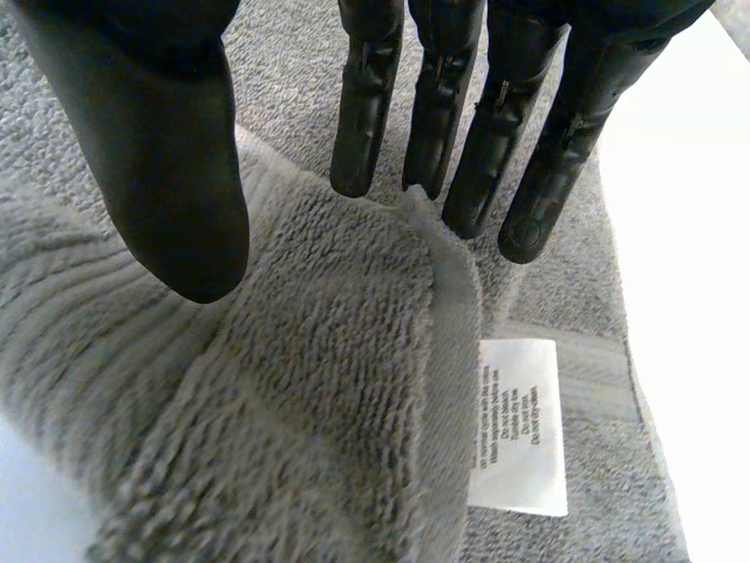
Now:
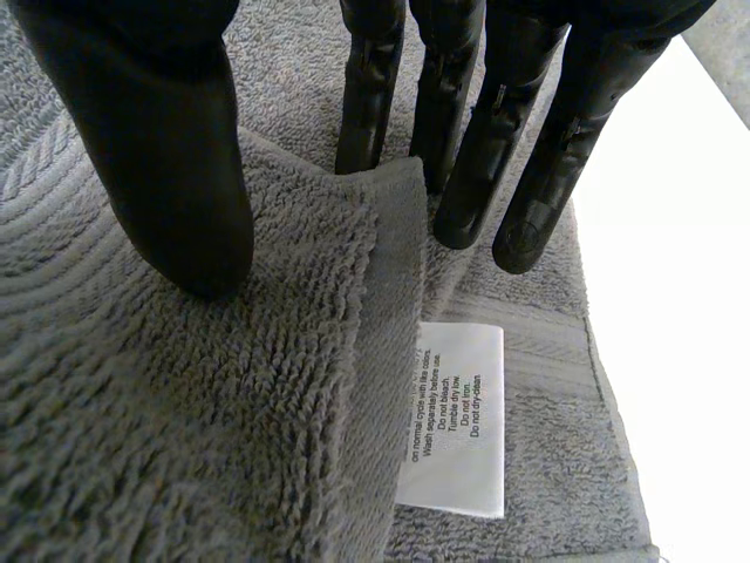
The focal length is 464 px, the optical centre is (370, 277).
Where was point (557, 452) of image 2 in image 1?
[597, 470]
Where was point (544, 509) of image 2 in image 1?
[585, 524]
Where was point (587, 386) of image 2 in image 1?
[627, 408]
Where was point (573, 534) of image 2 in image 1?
[612, 547]
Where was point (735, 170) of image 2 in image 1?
out of view
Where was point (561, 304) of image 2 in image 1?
[603, 329]
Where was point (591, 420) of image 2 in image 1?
[630, 441]
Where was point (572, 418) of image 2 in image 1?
[612, 438]
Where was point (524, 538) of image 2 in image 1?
[566, 550]
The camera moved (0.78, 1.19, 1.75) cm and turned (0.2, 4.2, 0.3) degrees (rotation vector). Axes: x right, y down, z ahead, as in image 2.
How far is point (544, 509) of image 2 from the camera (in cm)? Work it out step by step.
Same point in image 1: (585, 524)
Lens distortion: small
Without the rotation = (585, 524) rotated by (-0.2, -4.2, -0.3) degrees = (547, 518)
Disparity in y = 518 - 509 = 9 px, too small to triangulate
Estimated depth ≈ 14.5 cm
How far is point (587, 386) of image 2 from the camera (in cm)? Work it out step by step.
Same point in image 1: (627, 408)
Lens distortion: small
Without the rotation = (627, 408) rotated by (-0.2, -4.2, -0.3) degrees = (585, 404)
Disparity in y = 404 - 386 = 18 px
Pixels from centre = 404 - 277 = 127 px
Depth = (focal length * move down - pixels from centre * move ahead) / disparity = (464 * 1.19 - 127 * 1.75) / 18 = (552.16 - 222.25) / 18 = 329.91 / 18 = 18.3 cm
